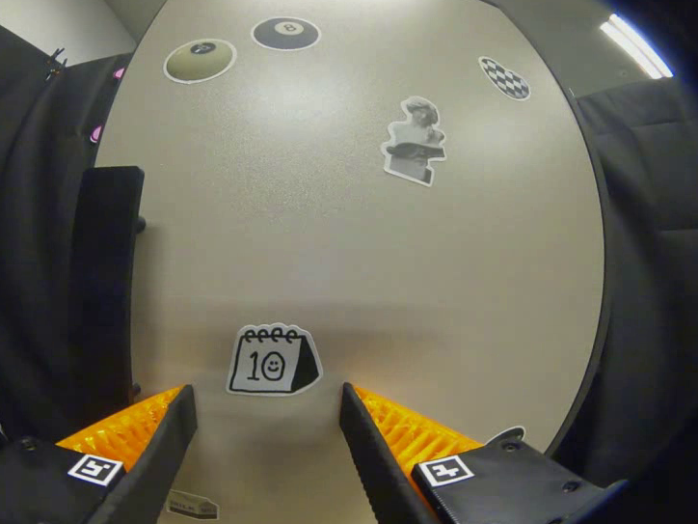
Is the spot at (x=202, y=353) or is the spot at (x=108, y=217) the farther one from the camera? the spot at (x=202, y=353)
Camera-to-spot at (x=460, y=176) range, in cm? 15.5 centimeters
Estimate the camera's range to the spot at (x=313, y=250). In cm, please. 14.1 centimeters
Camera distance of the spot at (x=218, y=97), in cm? 13.3 centimeters
